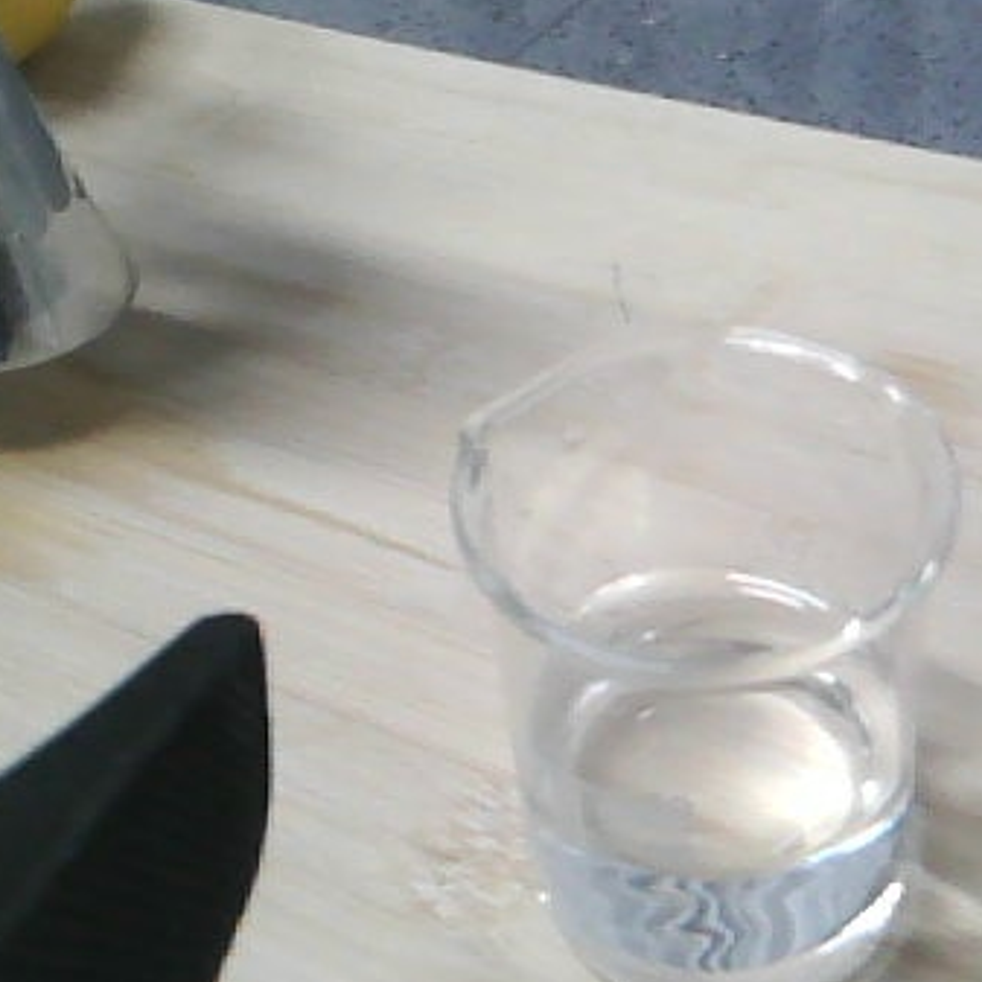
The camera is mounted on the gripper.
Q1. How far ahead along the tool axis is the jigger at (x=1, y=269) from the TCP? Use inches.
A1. About 4.5 in

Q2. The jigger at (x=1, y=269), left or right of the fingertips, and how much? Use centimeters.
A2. Left: 10.6 cm

